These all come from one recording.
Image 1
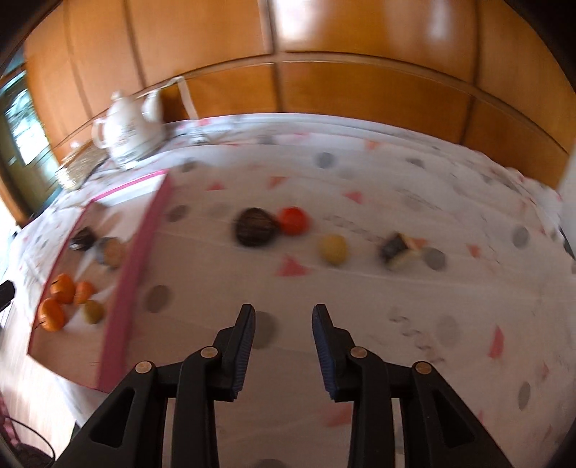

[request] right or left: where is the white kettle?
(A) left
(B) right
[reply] A
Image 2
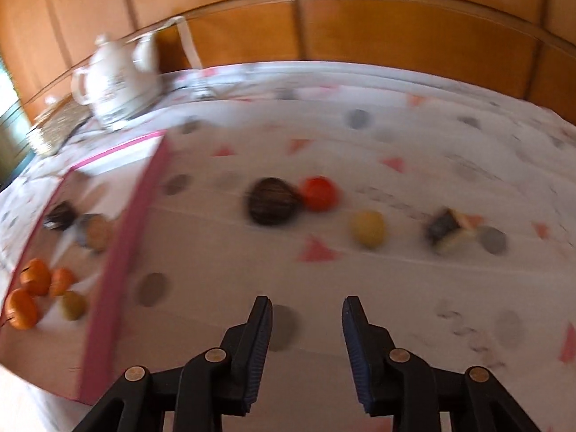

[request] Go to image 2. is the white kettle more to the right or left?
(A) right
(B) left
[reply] B
